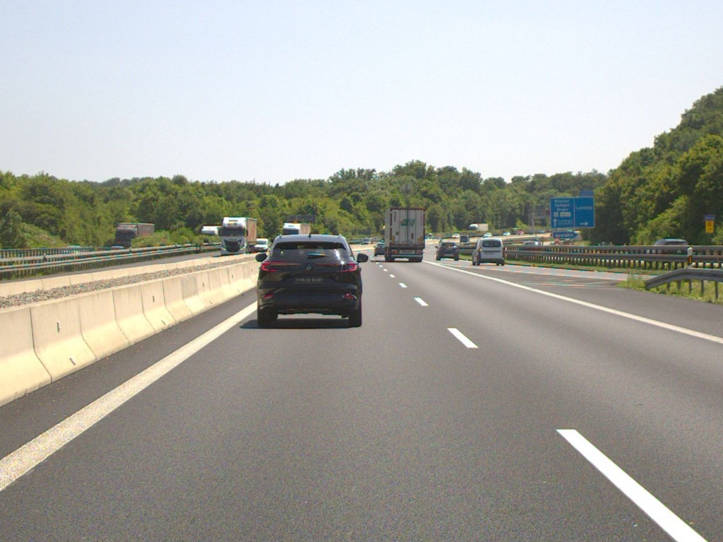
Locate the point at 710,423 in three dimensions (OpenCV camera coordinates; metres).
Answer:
(2.85, 1.24, 15.97)

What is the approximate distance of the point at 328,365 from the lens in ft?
75.9

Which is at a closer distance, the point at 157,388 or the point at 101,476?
the point at 101,476

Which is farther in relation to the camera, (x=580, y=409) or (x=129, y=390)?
(x=129, y=390)

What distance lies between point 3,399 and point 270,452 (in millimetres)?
3902

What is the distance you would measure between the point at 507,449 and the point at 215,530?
13.9 ft

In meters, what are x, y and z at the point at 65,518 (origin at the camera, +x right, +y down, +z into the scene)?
(-1.59, 1.32, 10.49)

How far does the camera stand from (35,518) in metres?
10.4

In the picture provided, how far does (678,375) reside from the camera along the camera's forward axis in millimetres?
21560

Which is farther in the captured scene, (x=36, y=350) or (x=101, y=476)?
(x=36, y=350)

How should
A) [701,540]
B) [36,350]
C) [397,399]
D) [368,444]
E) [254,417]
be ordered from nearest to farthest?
[701,540] → [368,444] → [254,417] → [397,399] → [36,350]

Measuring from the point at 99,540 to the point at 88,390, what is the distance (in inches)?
374

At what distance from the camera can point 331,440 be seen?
14.6 meters

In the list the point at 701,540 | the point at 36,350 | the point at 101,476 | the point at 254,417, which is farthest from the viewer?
the point at 36,350

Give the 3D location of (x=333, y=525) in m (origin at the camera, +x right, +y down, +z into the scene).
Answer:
(-0.15, 1.37, 10.59)

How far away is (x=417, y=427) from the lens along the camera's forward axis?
1564 cm

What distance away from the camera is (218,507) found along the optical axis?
11074 millimetres

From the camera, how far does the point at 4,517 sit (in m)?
10.4

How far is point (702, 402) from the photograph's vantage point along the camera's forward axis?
1805 cm

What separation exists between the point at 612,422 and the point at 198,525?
254 inches

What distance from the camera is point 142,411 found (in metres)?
17.1

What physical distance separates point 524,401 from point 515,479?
18.9 ft

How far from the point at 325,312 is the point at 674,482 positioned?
20174 millimetres
